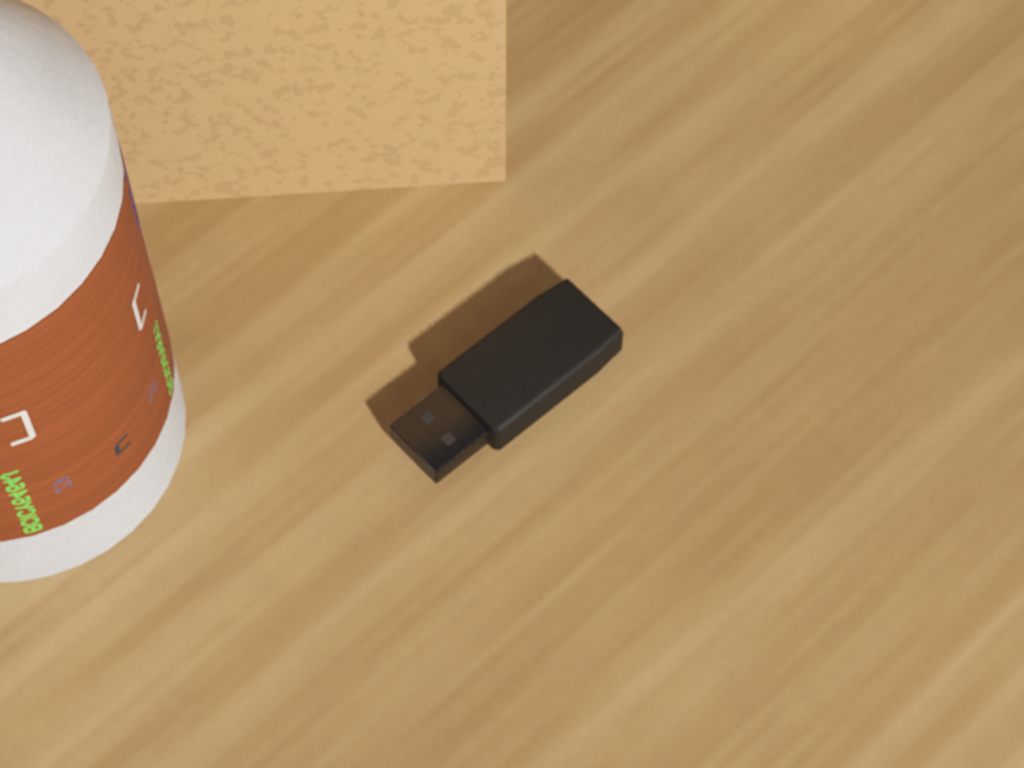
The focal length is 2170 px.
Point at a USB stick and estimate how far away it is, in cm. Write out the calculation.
Location: (509, 380)
Edge pixels: (410, 457), (599, 308)
Apparent size = √((599 − 410)² + (457 − 308)²) = 241 px
Physical size ≈ 4.2 cm
Depth = focal length × physical size ÷ apparent size = 2170 × 4.2 ÷ 241 = 37.8 cm
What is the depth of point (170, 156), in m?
0.38
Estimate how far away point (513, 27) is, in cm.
41.1
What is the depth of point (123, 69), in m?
0.36
